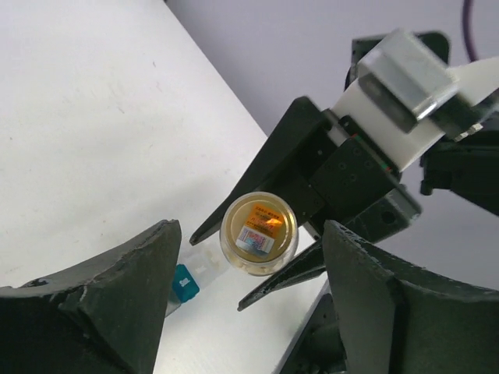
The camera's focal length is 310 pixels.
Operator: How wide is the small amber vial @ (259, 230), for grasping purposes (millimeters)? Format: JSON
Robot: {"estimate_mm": 41}
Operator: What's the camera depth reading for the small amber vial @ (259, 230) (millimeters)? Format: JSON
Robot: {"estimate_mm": 162}
